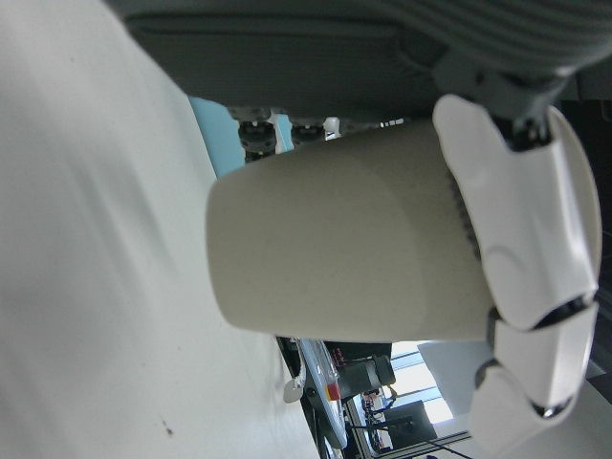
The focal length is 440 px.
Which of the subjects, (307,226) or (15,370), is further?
(15,370)

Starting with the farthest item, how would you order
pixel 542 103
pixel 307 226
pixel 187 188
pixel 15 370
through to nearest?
pixel 187 188, pixel 15 370, pixel 307 226, pixel 542 103

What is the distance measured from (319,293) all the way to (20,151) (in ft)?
0.489

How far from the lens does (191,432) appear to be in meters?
0.258

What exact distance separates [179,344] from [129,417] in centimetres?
7.7

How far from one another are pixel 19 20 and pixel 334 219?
0.658 feet

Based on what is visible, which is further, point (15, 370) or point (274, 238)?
point (15, 370)

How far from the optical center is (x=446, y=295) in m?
0.102

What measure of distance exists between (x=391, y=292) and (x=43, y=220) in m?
0.153

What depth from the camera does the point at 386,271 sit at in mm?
105

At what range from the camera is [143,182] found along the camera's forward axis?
29.9cm

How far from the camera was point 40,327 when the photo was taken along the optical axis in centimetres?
16.4

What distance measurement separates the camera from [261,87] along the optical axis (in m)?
0.087

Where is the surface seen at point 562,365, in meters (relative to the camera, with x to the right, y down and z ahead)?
(0.048, 0.026, 0.083)

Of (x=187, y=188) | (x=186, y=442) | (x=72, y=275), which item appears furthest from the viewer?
(x=187, y=188)

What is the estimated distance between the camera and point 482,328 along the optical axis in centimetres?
10.3

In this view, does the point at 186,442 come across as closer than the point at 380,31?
No

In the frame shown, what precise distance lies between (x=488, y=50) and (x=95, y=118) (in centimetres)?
25.0

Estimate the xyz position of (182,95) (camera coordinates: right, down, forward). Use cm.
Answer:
(-13.2, -14.0, 46.7)

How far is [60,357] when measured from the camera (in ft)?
0.557

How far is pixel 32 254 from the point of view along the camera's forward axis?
6.72 inches

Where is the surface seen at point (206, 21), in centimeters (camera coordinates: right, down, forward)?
(-1.6, -3.3, 7.2)

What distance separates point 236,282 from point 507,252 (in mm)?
71
